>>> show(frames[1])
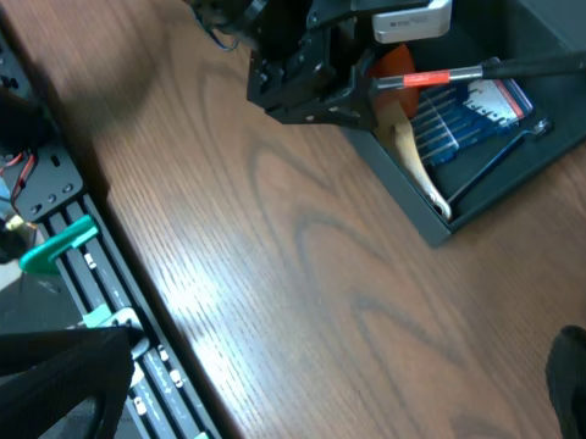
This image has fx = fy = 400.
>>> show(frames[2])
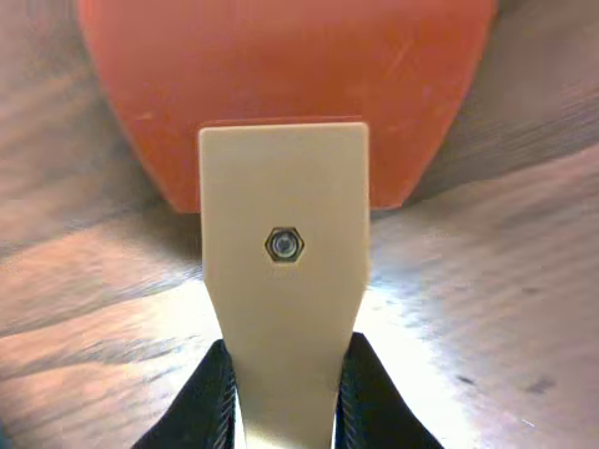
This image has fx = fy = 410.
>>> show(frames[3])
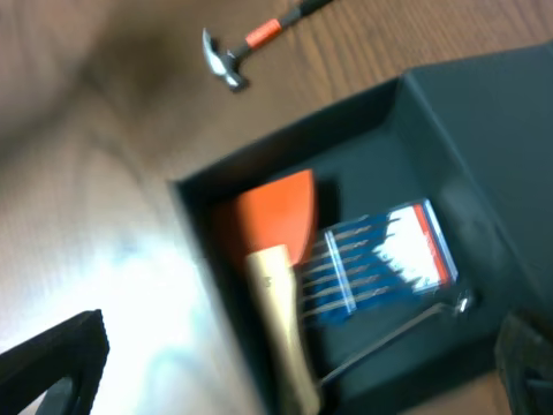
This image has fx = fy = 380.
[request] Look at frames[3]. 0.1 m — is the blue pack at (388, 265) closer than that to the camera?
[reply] No
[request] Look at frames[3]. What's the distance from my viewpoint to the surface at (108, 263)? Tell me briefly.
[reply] Roughly 0.338 m from the viewpoint.
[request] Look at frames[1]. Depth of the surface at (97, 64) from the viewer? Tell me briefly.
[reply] Looks like 0.473 m.
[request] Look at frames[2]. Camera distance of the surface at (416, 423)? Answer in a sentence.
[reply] I'd say 0.065 m.
